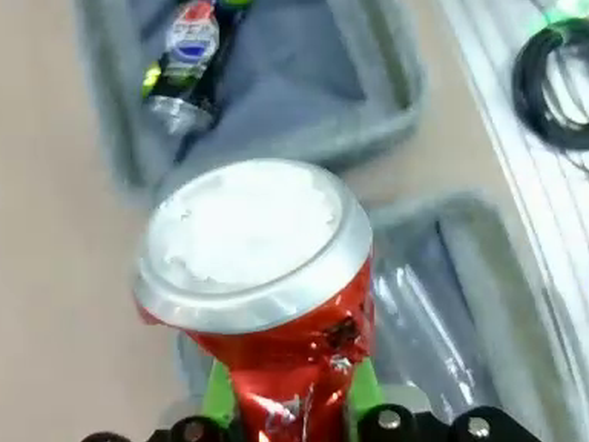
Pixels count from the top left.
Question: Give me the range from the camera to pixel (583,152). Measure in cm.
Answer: 57.0cm.

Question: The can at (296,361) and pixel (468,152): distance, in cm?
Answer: approx 35.9cm

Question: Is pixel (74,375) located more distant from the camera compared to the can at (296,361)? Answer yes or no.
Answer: Yes

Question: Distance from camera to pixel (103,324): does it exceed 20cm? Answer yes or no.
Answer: Yes

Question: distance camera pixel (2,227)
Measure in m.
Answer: Looks like 0.434m.

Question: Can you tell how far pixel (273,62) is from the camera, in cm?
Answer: Somewhere near 44.2cm.

